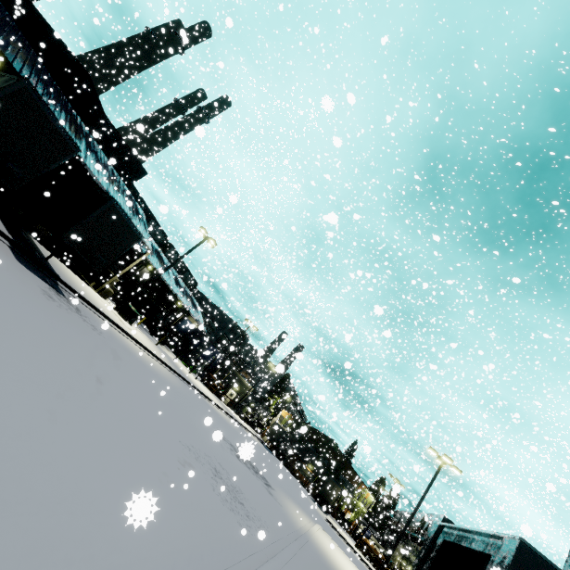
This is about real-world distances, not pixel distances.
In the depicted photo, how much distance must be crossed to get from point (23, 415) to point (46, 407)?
798mm

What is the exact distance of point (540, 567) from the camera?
24.1 feet

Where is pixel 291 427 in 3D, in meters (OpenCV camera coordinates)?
(1.37, 31.56, 66.02)

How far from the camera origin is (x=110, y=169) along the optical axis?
84.8 feet

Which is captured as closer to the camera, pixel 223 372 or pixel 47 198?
pixel 47 198

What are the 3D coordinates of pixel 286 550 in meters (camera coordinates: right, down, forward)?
(0.05, 9.21, 10.43)

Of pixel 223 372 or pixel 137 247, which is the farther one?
pixel 223 372

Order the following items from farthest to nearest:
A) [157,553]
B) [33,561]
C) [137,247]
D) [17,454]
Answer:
[137,247] → [157,553] → [17,454] → [33,561]

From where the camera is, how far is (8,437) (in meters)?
4.22

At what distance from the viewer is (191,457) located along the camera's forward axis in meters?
10.9

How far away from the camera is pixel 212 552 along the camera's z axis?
6.59 m

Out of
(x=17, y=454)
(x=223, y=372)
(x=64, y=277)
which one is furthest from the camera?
(x=223, y=372)

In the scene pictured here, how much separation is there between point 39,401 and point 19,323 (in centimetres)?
313

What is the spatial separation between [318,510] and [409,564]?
15.9m

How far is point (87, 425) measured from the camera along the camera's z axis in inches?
250

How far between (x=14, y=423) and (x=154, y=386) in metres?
11.2

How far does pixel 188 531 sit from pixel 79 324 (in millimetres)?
9502

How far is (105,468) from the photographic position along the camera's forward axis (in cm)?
563

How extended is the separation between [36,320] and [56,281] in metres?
7.53

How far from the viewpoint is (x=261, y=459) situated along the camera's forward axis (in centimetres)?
3120

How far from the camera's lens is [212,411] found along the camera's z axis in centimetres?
2835

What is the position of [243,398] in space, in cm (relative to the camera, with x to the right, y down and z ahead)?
(-709, 1908, 5026)

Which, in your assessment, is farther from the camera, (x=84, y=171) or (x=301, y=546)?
(x=84, y=171)
